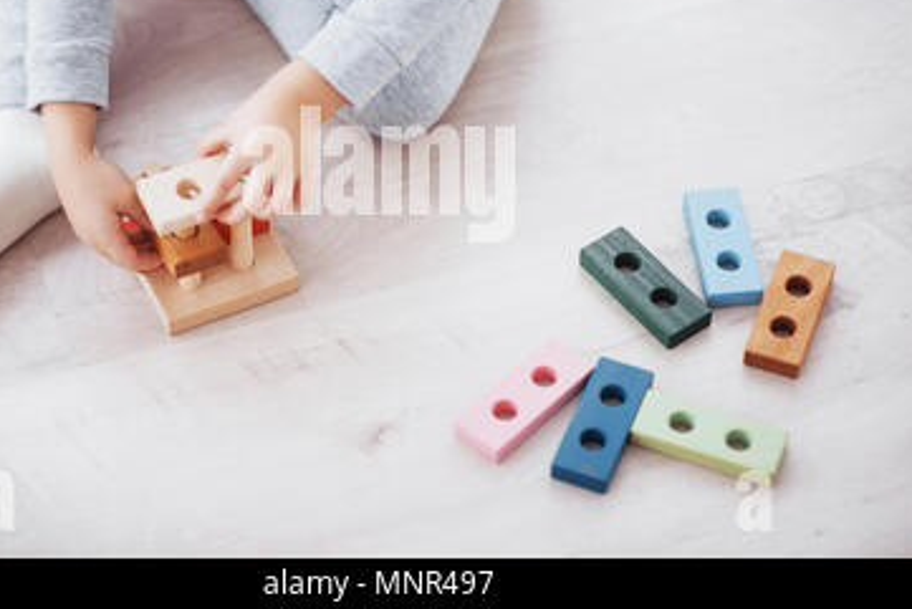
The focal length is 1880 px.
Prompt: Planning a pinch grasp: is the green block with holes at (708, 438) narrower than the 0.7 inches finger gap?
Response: No

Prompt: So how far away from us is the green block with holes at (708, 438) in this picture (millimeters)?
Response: 1095 millimeters

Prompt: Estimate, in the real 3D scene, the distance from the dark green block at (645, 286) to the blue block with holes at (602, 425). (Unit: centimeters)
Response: 10.6 centimeters

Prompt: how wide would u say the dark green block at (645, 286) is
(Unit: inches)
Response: 1.3 inches

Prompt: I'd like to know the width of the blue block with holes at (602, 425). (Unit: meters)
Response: 0.034 meters

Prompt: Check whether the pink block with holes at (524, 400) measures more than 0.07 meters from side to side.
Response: No

